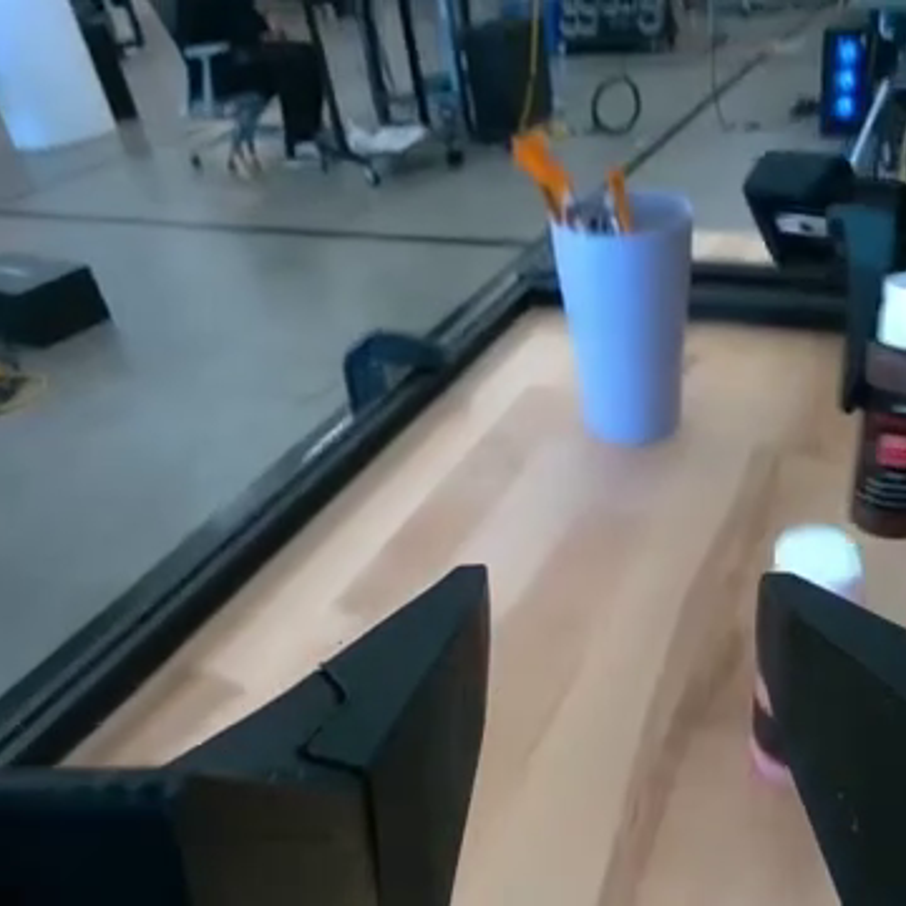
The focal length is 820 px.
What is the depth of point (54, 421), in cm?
236.7
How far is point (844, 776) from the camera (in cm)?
8.2
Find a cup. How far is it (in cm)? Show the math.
Pixel: (620, 268)
Endpoints: (567, 318), (685, 318)
Apparent size = 685 − 567 = 118 px
Actual size ≈ 6.5 cm
Distance from the camera = focal length × actual size ÷ apparent size = 820 × 6.5 ÷ 118 = 45.2 cm
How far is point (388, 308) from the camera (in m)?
2.782
